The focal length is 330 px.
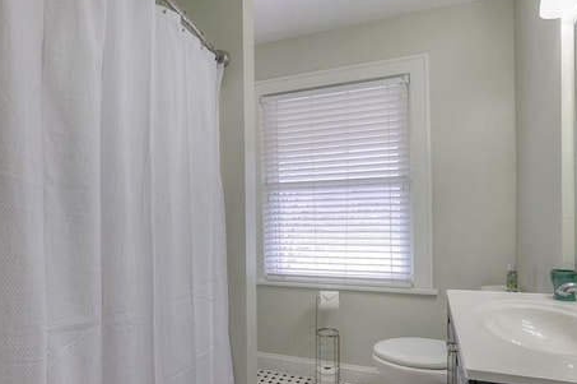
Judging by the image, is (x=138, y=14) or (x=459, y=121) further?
(x=459, y=121)

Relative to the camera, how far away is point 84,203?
81 cm

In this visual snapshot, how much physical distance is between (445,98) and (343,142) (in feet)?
2.20

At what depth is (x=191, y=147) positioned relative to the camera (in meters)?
1.34

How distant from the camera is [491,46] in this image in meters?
2.09

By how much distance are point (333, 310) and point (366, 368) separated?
433mm

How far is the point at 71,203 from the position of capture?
79 cm

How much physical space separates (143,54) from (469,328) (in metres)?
1.33

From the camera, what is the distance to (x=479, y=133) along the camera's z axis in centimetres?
206

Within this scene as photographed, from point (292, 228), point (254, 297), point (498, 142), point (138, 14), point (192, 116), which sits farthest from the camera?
point (292, 228)

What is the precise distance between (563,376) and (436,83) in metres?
1.88

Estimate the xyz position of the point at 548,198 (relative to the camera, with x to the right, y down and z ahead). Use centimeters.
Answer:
(111, 4, 145)

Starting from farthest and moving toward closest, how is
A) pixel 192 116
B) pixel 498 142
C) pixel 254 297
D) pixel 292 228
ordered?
pixel 292 228
pixel 498 142
pixel 254 297
pixel 192 116

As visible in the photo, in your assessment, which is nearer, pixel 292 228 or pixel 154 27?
pixel 154 27

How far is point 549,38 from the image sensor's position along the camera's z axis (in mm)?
1473

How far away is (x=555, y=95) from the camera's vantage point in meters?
1.39

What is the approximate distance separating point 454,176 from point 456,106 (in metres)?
0.43

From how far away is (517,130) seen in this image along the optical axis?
77.4 inches

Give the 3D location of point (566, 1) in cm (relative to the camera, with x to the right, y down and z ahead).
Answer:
(97, -65, 124)

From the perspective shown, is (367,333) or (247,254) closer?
(247,254)

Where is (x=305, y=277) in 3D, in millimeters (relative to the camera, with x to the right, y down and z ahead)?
(117, 637, 2353)

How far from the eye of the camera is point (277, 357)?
233 cm

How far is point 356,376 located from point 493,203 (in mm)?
1423
